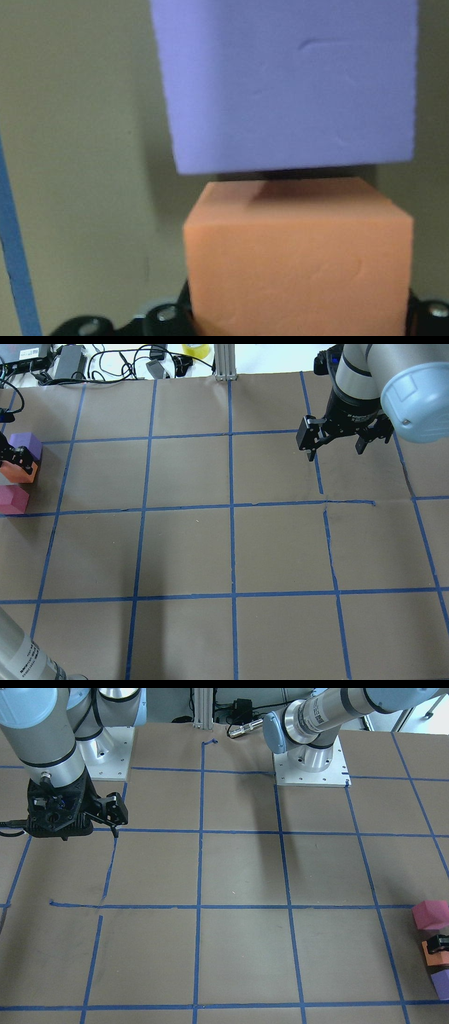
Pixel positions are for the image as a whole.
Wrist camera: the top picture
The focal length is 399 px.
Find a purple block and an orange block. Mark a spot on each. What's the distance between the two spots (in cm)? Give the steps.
Purple block: at (282, 65), depth: about 9.5 cm
Orange block: at (297, 277), depth: about 11.0 cm
Difference across the image: about 5.5 cm
Depth difference = 11.0 - 9.5 = 1.5 cm
Distance = sqrt(difference across the image^2 + depth difference^2) = sqrt(5.5^2 + 1.5^2) = 5.7 cm
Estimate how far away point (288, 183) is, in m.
0.152
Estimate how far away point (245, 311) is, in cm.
11.2
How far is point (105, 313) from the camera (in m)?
0.188
